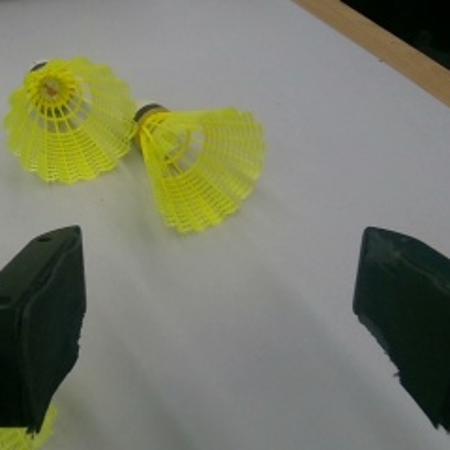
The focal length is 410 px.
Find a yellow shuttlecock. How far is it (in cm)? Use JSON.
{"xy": [68, 122], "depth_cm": 23.8}
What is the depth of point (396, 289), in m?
0.085
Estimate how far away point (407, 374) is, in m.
0.081
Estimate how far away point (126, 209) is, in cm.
21.2
